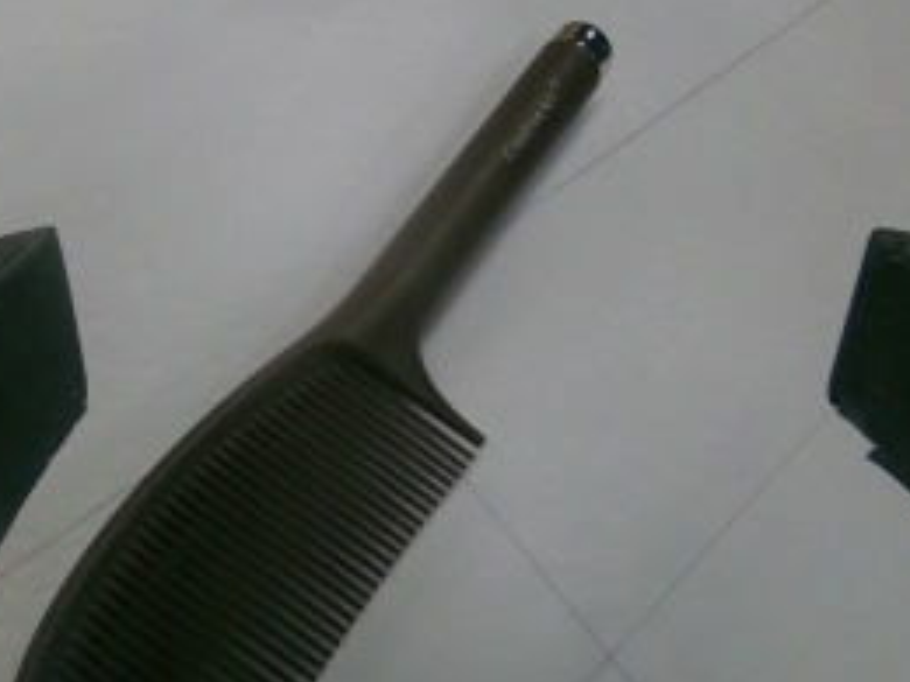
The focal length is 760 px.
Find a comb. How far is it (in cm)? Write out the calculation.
Location: (243, 557)
Endpoints: (271, 365), (450, 488)
Apparent size = √((450 − 271)² + (488 − 365)²) = 217 px
True size ≈ 4.7 cm
Depth = focal length × true size ÷ apparent size = 760 × 4.7 ÷ 217 = 16.5 cm
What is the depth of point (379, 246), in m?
0.192
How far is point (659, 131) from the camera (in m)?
0.225
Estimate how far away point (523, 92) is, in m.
0.197
